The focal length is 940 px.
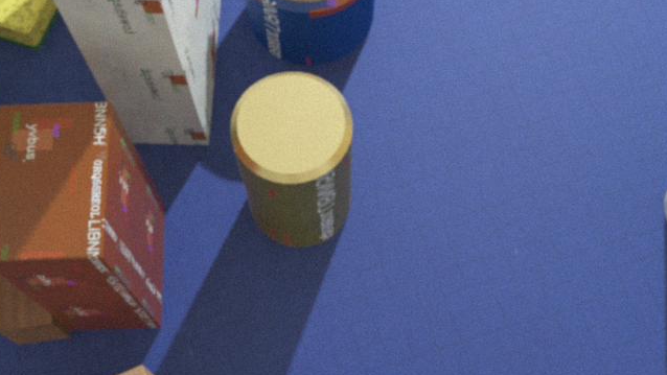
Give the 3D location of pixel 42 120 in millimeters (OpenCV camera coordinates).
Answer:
(-146, -33, 471)

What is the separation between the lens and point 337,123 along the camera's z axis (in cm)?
50.6

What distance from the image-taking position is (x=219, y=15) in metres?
0.667

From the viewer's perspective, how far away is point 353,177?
62.6 cm

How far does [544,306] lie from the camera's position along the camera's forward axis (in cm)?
59.4

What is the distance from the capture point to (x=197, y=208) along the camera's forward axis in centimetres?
61.9

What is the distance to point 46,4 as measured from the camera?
65.0 centimetres

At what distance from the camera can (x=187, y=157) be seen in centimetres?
63.2

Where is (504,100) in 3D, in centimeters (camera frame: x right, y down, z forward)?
(11.6, -5.9, 64.5)

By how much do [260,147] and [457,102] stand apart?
192mm

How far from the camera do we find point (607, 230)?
61.2 centimetres

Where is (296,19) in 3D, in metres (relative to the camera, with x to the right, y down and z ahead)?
(-0.023, -0.105, 0.594)

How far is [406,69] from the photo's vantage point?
654 mm
